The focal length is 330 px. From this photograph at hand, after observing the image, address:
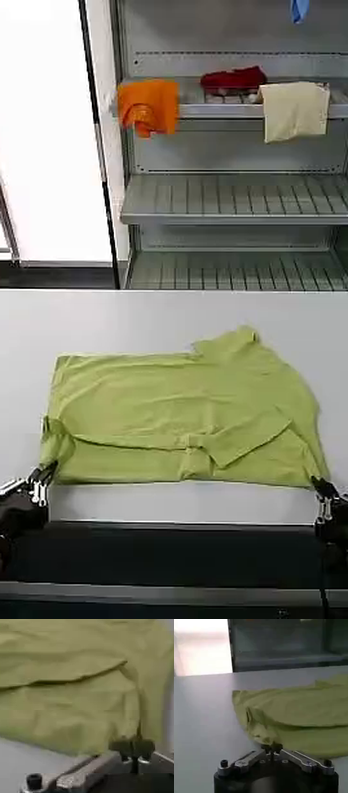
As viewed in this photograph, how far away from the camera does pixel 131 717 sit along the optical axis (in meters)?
0.275

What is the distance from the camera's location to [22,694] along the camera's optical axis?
0.981 ft

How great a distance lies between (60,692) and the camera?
30.5 centimetres

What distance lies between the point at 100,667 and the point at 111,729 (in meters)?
0.092

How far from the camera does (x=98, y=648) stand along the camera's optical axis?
1.217 feet

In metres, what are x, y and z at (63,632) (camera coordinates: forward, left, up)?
(0.406, 0.028, 0.092)

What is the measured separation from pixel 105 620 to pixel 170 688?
0.169m

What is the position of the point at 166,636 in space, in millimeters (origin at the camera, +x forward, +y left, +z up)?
(394, -99, 86)

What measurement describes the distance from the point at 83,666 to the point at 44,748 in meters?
0.117

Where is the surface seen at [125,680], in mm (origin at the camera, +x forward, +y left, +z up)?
(322, -38, 25)

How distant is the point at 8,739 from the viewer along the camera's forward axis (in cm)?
25.9

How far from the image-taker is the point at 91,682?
0.319 metres

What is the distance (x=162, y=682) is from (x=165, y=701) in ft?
0.088

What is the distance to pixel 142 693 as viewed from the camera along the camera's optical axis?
0.306 meters

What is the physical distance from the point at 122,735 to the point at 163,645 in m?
0.165

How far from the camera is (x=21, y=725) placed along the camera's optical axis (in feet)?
0.860

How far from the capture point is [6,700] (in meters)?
0.294
